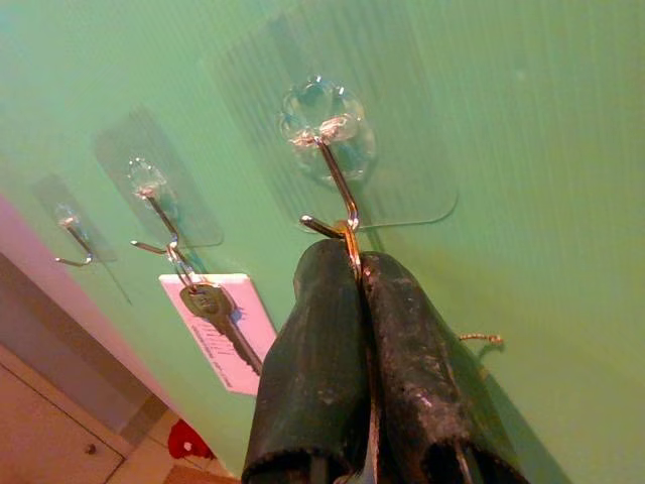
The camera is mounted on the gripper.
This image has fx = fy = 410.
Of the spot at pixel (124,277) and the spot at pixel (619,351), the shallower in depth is the spot at pixel (619,351).
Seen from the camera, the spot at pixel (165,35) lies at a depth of 10.6cm.
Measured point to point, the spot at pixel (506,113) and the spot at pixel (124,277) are 20.6cm apart.
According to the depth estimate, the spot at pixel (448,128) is 8.5cm from the camera.
